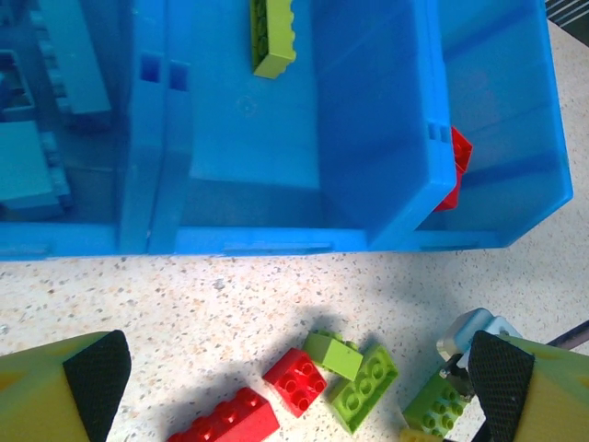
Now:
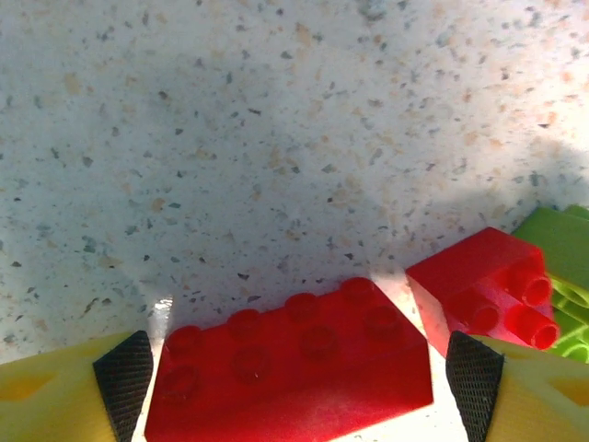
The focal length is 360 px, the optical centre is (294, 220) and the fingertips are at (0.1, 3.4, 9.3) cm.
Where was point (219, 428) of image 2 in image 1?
out of view
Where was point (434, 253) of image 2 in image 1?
[272, 366]
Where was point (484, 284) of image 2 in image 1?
[289, 371]
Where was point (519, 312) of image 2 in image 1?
[303, 379]
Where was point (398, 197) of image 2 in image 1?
[248, 348]
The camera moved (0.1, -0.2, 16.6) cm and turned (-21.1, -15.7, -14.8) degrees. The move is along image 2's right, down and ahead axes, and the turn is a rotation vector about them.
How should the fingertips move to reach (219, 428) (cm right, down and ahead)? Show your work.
Match in image 1: out of view, so can't triangulate
Depth ≈ 7.7 cm
Right of the camera = (x − centre x) × depth / focal length = (219 − 294) × 7.7 / 360 = -1.6 cm
Down from the camera = (y − centre y) × depth / focal length = (428 − 220) × 7.7 / 360 = 4.4 cm
From the fingertips = (right, down, depth) − fingertips = (-1.6, 4.4, 7.7) − (0.1, 3.4, 9.3) = (-1.7, 1.0, -1.6) cm
Between the fingers? yes
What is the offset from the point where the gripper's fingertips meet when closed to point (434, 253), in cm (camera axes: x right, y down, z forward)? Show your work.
Match in image 1: (272, 366)
Lens distortion: small
Without the rotation = (272, 366) rotated by (21.1, 15.7, 14.8) degrees = (352, 230)
Parallax in x = 352 − 434 = -82 px
Pixels from centre = 352 − 294 = 58 px
Depth = (focal length × move right − pixels from centre × move ahead) / parallax = (360 × 0.1 − 58 × 16.6) / (-82) = (36 − 962.8) / (-82) = -926.8 / (-82) = 11.3 cm
Right of the camera = (x − centre x) × depth / focal length = (434 − 294) × 11.3 / 360 = 4.4 cm
Down from the camera = (y − centre y) × depth / focal length = (253 − 220) × 11.3 / 360 = 1.0 cm
From the fingertips = (right, down, depth) − fingertips = (4.4, 1.0, 11.3) − (0.1, 3.4, 9.3) = (4.3, -2.4, 2.0) cm
Between the fingers? no
